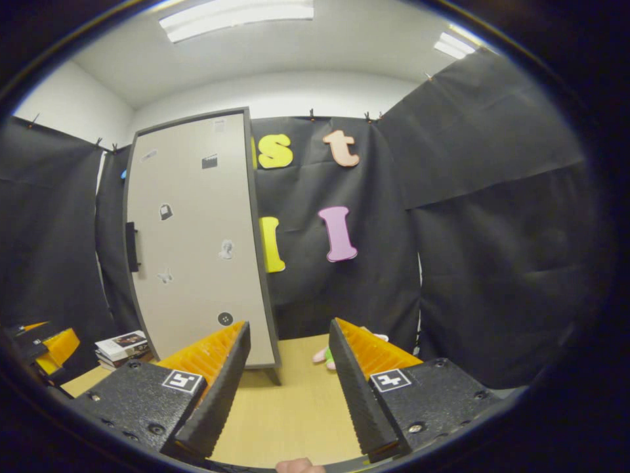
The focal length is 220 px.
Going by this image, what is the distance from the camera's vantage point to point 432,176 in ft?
3.02

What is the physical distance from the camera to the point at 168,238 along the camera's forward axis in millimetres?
441

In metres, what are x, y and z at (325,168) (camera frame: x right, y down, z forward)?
(0.068, -0.446, 1.169)

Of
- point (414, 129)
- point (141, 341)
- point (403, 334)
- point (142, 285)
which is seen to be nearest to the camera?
point (142, 285)

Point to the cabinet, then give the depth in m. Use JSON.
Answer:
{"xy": [195, 243], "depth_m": 0.457}

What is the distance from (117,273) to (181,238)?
0.87m

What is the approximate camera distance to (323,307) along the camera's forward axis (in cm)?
110.2

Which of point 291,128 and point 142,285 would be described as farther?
point 291,128

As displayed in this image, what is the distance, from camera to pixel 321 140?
120.4 cm

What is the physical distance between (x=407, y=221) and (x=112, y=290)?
1.80 m

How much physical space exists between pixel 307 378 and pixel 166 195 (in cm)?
81.1

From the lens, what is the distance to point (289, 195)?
3.794ft

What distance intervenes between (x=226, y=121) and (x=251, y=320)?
0.65 meters

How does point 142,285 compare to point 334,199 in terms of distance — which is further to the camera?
point 334,199

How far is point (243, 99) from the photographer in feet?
4.04

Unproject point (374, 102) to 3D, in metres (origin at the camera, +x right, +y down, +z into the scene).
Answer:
(0.502, -1.158, 1.279)

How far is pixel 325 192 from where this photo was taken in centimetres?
116.1

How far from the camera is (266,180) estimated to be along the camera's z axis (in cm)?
114.9
